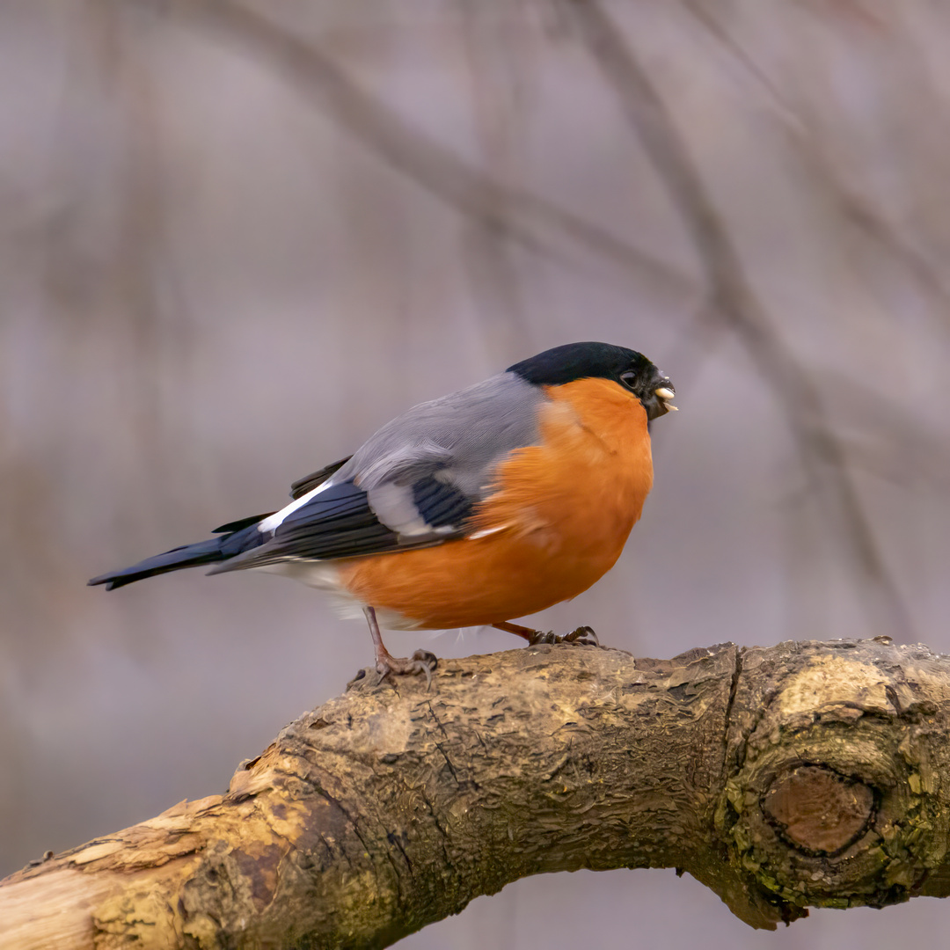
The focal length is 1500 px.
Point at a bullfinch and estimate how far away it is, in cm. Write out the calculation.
Location: (464, 500)
Opposite edges: (94, 580), (668, 410)
Size in pixels = sqrt((668 - 94)**2 + (580 - 410)**2) = 599 px
Physical size ~ 14.3 cm
Distance from the camera = focal length * physical size / size in pixels = 1500 * 14.3 / 599 = 35.8 cm
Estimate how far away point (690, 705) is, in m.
0.310
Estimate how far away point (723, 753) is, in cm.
30.4
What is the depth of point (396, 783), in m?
0.307
